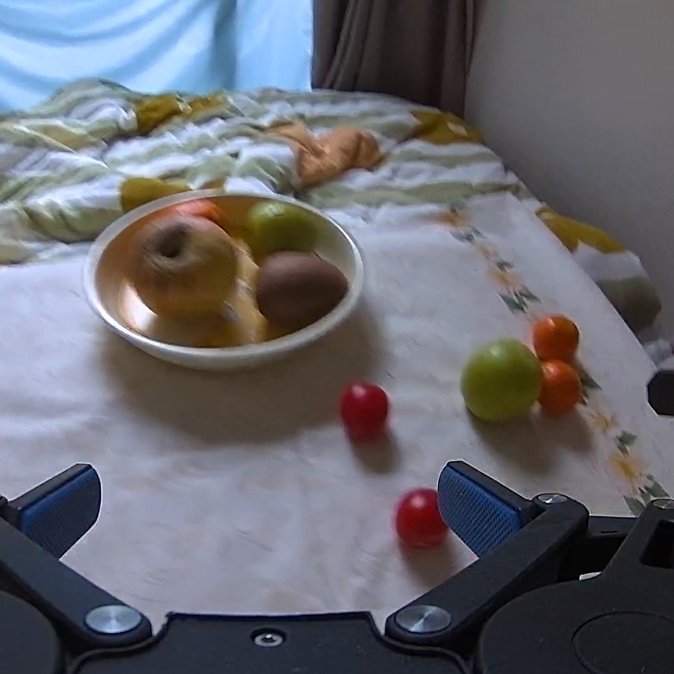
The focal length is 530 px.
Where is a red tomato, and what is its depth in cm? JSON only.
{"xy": [418, 522], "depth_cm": 23.4}
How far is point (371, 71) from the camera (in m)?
1.32
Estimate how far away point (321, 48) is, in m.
1.30
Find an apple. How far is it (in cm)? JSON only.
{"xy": [183, 261], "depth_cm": 31.2}
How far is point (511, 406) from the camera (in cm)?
28.2
